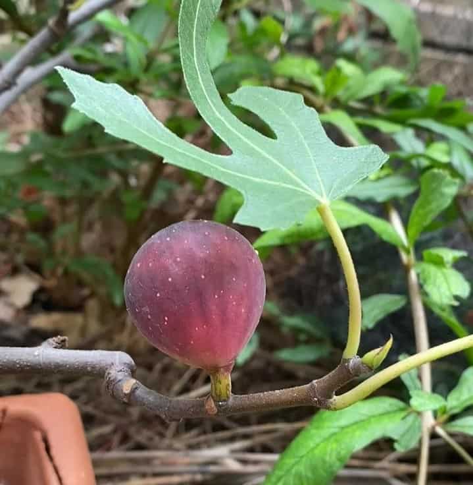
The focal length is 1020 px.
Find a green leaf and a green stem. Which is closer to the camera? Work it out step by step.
Green leaf: at (320, 232), depth: about 44.5 cm
Green stem: at (348, 279), depth: about 28.9 cm
Comparison: 28.9 < 44.5
Closer: green stem
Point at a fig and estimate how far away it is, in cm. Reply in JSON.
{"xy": [197, 295], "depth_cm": 27.3}
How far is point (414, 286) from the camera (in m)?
0.465
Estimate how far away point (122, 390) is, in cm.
29.3
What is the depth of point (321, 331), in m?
0.589
